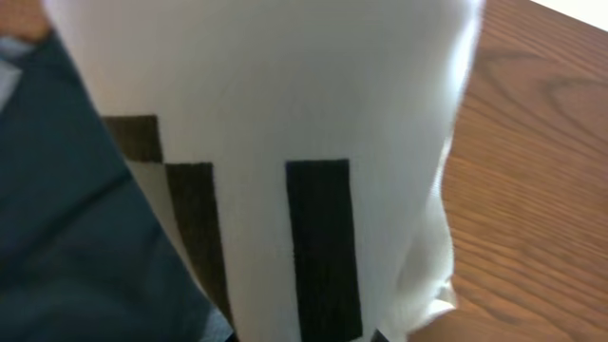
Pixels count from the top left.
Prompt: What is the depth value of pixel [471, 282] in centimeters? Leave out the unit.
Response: 29.7

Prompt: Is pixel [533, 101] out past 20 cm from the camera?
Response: yes

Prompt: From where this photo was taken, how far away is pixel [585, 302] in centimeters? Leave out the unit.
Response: 31.2

